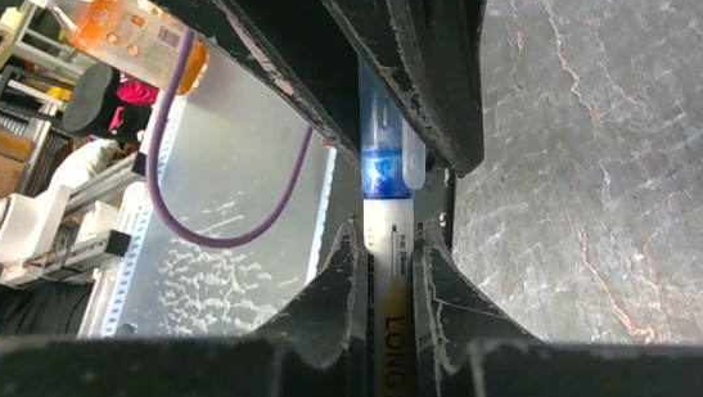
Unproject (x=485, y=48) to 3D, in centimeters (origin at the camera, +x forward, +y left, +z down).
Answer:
(36.4, -9.1, -10.2)

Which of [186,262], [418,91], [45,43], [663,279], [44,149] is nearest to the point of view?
[418,91]

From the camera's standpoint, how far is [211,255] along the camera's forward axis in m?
0.546

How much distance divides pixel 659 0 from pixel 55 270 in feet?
2.715

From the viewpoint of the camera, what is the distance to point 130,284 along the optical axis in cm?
66.4

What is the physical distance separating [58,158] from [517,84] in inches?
139.08

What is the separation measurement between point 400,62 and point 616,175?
0.676 ft

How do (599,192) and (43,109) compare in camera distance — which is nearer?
(599,192)

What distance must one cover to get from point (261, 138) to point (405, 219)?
45.0 centimetres

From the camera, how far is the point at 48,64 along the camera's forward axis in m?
3.748

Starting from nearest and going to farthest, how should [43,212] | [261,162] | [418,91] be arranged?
[418,91] < [261,162] < [43,212]

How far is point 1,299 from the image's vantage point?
95.8 cm

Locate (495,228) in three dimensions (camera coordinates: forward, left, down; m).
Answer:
(0.308, -0.082, 0.016)

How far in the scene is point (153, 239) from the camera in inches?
26.11

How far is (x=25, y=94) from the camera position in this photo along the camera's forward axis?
338.1 cm

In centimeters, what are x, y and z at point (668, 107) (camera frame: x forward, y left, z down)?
(25.3, -15.4, -4.4)

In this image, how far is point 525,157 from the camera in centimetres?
30.9

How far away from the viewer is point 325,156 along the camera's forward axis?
457mm

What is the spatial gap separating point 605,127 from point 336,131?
20.6cm

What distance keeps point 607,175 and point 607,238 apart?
33mm

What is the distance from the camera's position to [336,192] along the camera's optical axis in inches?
16.85

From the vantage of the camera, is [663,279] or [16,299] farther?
[16,299]

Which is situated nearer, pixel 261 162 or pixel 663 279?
pixel 663 279
